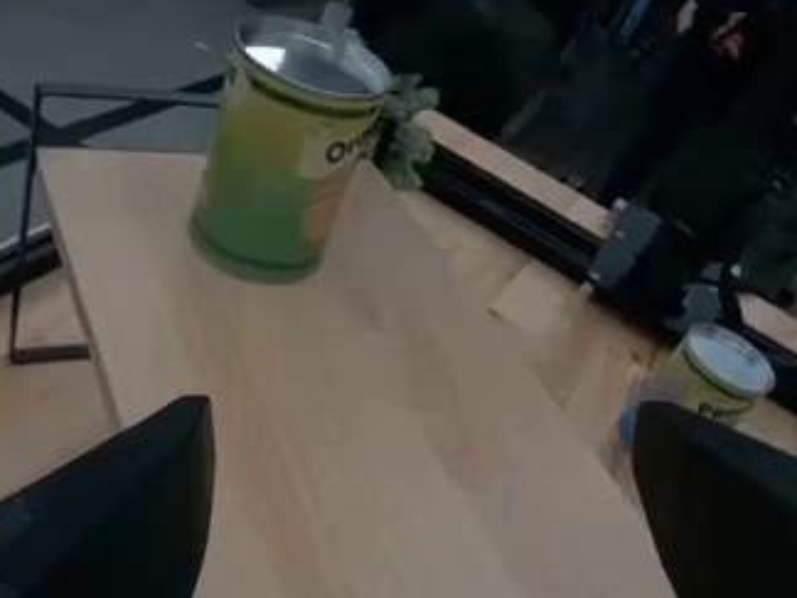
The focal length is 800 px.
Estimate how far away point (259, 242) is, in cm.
35.8
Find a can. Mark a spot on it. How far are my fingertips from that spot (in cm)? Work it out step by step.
Where the fingertips would meet: pixel (443, 444), depth ≈ 11.0 cm
Can: pixel (306, 89), depth ≈ 31.1 cm
Ahead = object depth - fingertip depth = 31.1 - 11.0 = 20.1 cm
Right of the fingertips ≈ -3.5 cm
Down from the fingertips ≈ -10.3 cm
Total distance = sqrt(ahead^2 + right^2 + down^2) = sqrt(20.1^2 + (-3.5)^2 + (-10.3)^2) = 22.9 cm
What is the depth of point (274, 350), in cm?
33.9
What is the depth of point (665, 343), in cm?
73.6
